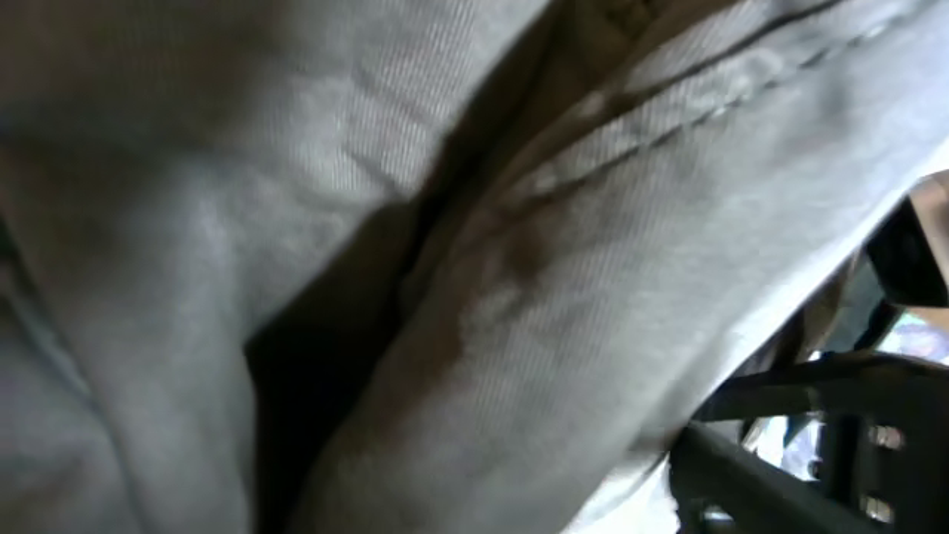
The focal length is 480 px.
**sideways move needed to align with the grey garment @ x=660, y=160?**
Best guess: 2.6 cm right.

